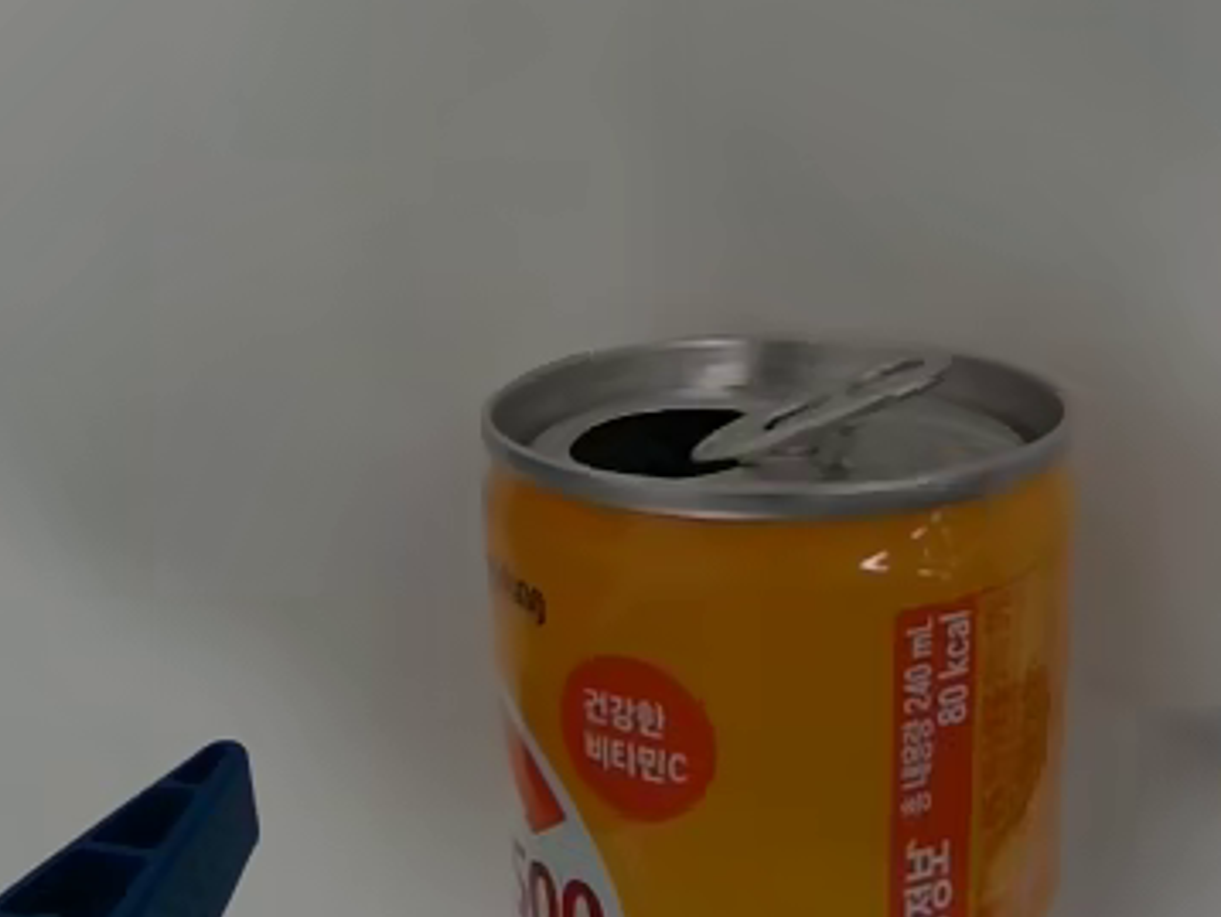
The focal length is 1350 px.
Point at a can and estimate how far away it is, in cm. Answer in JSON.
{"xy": [775, 891], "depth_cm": 10.2}
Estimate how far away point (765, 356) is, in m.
0.15
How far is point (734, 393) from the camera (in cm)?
14.7
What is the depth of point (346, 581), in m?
0.17
